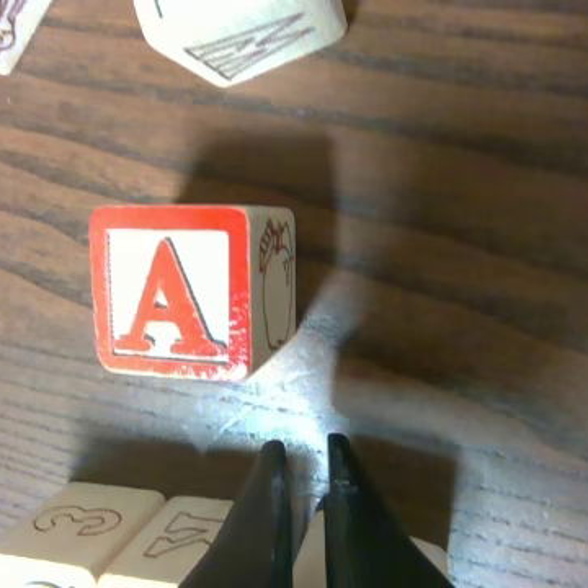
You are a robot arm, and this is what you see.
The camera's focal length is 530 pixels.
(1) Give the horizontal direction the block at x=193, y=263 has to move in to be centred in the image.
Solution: Right.
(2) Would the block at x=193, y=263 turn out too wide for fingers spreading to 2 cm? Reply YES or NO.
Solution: YES.
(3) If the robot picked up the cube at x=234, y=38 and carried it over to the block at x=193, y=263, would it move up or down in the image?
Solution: Down.
